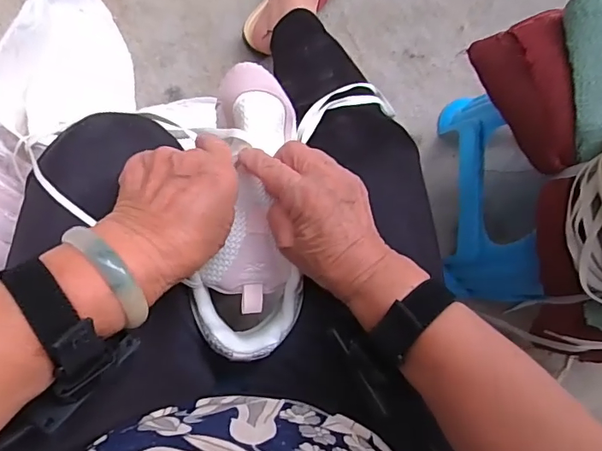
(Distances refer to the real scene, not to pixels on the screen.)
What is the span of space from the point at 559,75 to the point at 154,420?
1.513 feet

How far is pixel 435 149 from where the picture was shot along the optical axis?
2.500 feet

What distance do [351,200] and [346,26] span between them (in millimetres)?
519

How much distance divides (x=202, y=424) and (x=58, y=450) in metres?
0.094

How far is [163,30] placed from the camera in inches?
28.35

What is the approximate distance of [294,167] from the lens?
0.335m

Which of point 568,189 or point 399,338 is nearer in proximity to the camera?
point 399,338

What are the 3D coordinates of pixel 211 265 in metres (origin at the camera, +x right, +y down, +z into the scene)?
(-0.069, 0.031, 0.367)

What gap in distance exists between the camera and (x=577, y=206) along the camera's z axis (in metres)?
0.449

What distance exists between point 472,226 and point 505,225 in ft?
0.563

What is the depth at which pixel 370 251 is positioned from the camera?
1.046 ft

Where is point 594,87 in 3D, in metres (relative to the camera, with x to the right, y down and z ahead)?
(0.271, -0.127, 0.442)

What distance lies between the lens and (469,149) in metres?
0.664

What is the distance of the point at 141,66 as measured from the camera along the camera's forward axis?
71.2 cm

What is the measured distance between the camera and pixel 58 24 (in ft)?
1.671

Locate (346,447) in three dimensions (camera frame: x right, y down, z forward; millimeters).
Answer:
(30, 144, 311)

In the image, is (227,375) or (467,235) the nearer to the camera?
(227,375)

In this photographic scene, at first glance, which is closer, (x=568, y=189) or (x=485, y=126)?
(x=568, y=189)

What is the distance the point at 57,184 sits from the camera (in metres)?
0.332

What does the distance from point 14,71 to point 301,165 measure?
1.067 ft

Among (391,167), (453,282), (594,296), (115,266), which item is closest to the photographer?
(115,266)

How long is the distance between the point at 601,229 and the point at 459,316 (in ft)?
0.743

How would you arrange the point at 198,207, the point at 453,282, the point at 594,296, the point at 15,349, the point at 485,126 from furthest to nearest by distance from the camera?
1. the point at 453,282
2. the point at 485,126
3. the point at 594,296
4. the point at 198,207
5. the point at 15,349
